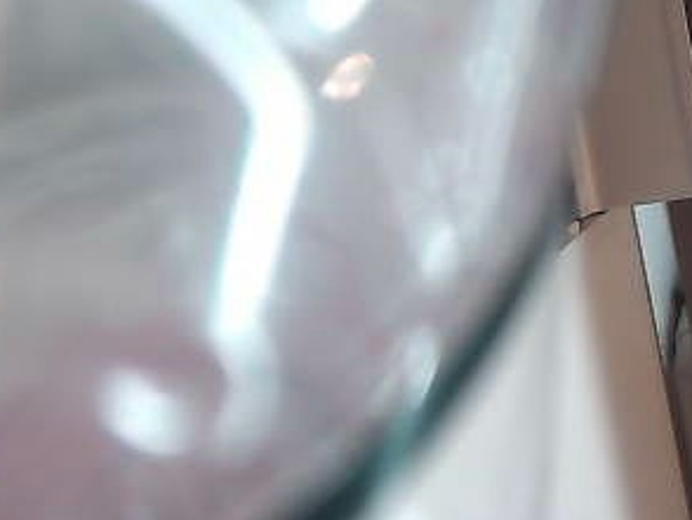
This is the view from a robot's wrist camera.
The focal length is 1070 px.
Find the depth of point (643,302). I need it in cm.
It's about 57 centimetres away.
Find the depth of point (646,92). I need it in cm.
It's about 50 centimetres away.
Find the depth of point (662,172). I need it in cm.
It's about 51 centimetres away.
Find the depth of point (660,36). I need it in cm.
It's about 50 centimetres away.
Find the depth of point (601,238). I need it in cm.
It's about 52 centimetres away.
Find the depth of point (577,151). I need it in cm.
It's about 51 centimetres away.
